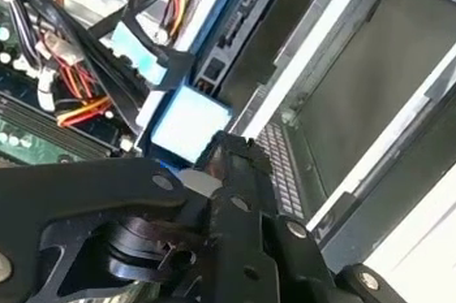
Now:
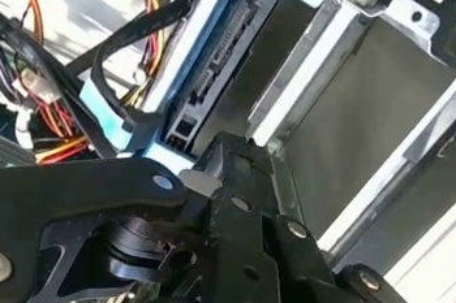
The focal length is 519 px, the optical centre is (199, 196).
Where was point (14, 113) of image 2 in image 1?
[34, 80]
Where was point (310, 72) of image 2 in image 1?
[336, 13]
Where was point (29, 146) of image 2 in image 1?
[50, 107]
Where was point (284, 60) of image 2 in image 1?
[311, 2]
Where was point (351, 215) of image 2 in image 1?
[374, 156]
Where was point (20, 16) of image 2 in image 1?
out of view
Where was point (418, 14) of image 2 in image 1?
out of view
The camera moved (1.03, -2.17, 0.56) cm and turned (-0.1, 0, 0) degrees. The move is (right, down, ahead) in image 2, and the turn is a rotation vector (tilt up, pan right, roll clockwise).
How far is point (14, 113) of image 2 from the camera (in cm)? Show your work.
In image 1: (34, 80)
Lens distortion: small
Without the rotation = (34, 80) rotated by (0.1, 0, 0) degrees = (34, 79)
Parallax in y = 79 − 113 = -34 px
Pixels from centre = 79 − 196 = -117 px
Depth = (focal length × move down − pixels from centre × move ahead) / parallax = (519 × (-2.17) − (-117) × 0.56) / (-34) = (-1126.23 − (-65.52)) / (-34) = -1060.71 / (-34) = 31.2 cm
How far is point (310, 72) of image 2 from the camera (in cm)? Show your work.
In image 1: (336, 13)
Lens distortion: small
Without the rotation = (336, 13) rotated by (0.1, 0, 0) degrees = (336, 12)
Parallax in y = 12 − 72 = -60 px
Pixels from centre = 12 − 196 = -184 px
Depth = (focal length × move down − pixels from centre × move ahead) / parallax = (519 × (-2.17) − (-184) × 0.56) / (-60) = (-1126.23 − (-103.04)) / (-60) = -1023.19 / (-60) = 17.1 cm
